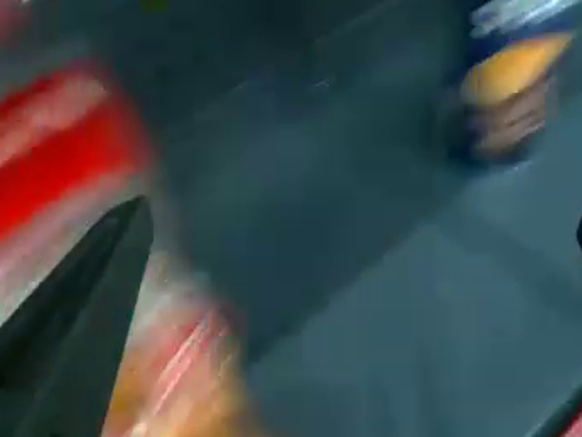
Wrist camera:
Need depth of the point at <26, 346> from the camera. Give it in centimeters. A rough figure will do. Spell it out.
nine centimetres
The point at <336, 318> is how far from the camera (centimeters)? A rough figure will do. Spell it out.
thirty-three centimetres
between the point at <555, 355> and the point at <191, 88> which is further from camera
the point at <191, 88>
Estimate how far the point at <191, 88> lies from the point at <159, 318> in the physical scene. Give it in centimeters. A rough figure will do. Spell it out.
twenty centimetres
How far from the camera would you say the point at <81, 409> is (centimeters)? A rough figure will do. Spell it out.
nine centimetres
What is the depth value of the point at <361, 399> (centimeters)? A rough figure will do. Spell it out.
twenty-nine centimetres
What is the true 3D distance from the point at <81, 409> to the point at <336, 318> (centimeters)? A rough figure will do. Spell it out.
twenty-five centimetres
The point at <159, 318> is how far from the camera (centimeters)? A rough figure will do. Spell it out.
twenty-three centimetres
